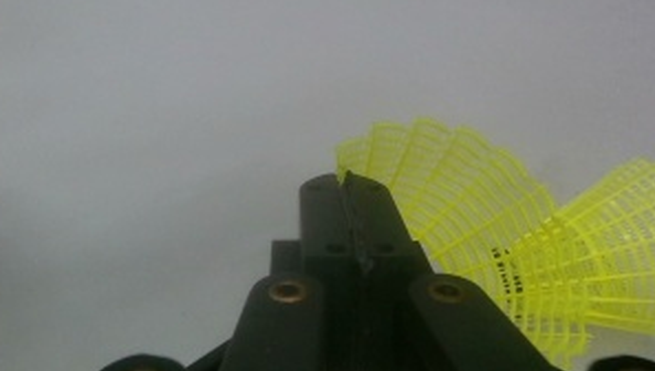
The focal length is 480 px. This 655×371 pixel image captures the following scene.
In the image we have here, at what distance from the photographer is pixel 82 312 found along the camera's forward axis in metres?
0.16

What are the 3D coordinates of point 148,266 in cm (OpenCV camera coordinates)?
(-6.6, 3.0, 17.2)

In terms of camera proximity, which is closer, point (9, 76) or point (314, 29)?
point (9, 76)

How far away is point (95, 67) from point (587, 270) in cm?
22.6

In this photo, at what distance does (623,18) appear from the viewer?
1.079 ft

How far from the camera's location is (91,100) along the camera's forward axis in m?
0.21

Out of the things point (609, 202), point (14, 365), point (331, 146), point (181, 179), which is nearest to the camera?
point (14, 365)

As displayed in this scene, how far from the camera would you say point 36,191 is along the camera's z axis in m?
0.18

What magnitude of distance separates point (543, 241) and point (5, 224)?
7.85 inches

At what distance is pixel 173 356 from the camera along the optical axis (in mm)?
156

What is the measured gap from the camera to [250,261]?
0.18m

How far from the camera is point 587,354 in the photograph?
0.18 meters

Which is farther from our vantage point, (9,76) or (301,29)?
(301,29)

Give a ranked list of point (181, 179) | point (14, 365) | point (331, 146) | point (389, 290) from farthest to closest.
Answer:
point (331, 146)
point (181, 179)
point (14, 365)
point (389, 290)

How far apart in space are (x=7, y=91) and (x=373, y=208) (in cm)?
19.2

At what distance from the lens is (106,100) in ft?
0.70

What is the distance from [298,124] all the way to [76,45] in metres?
0.12

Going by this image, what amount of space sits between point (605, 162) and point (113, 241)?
23.1 cm

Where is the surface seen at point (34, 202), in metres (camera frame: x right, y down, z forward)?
(-0.115, 0.006, 0.179)

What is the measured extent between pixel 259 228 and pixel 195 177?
1.41 inches

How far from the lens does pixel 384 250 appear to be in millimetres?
86

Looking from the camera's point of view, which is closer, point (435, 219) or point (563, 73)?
point (435, 219)

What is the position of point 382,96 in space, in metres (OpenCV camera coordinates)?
(0.028, -0.045, 0.246)
